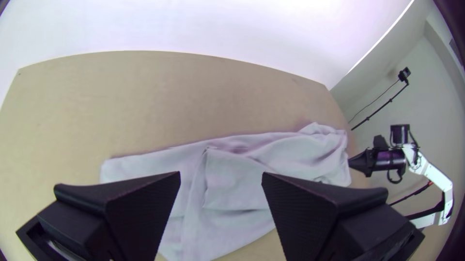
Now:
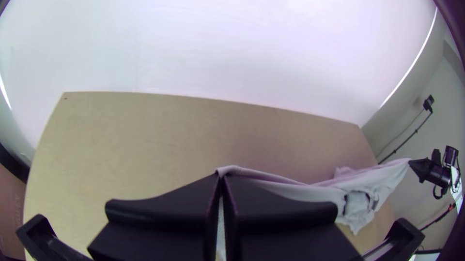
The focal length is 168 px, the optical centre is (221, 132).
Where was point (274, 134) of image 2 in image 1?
[220, 81]
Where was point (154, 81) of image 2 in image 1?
[95, 39]
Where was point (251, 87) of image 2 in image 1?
[195, 36]
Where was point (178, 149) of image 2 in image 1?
[109, 99]
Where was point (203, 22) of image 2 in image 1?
out of view
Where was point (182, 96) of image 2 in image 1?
[122, 50]
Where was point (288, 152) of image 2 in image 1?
[236, 100]
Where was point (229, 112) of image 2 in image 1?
[169, 61]
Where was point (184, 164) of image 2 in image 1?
[114, 113]
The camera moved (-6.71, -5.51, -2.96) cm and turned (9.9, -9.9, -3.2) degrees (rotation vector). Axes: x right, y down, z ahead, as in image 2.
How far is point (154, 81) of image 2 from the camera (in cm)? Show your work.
In image 1: (95, 39)
Lens distortion: too large to triangulate
Depth by eye ≈ 36.4 cm
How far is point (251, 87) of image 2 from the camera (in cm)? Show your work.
In image 1: (195, 36)
Lens distortion: too large to triangulate
Depth by eye ≈ 43.6 cm
